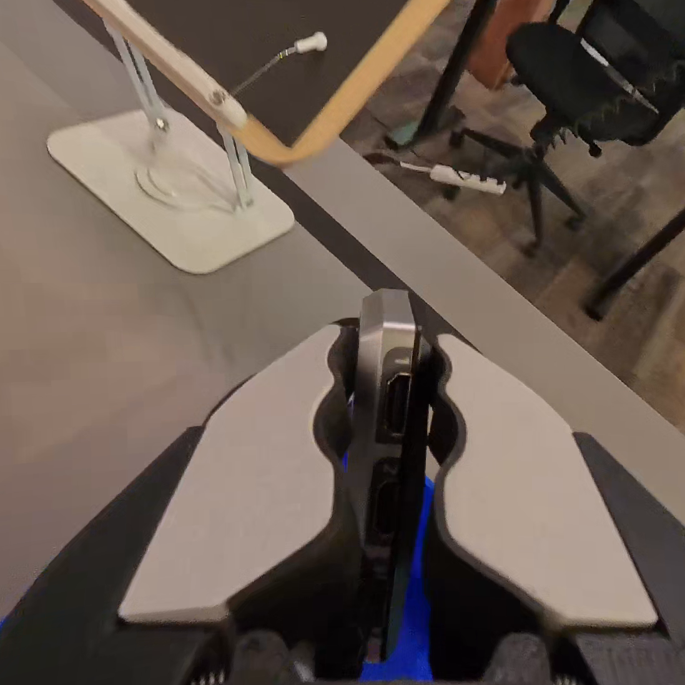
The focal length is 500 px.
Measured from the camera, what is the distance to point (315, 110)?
1.346ft

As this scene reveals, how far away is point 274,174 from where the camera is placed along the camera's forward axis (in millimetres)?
663

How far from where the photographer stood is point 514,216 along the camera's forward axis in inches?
81.92

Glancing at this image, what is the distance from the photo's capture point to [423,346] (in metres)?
0.116

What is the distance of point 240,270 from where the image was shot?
55.4cm

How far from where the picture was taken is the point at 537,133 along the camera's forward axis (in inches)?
71.29

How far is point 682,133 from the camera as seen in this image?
3366 millimetres

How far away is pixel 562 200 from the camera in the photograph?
2054 mm
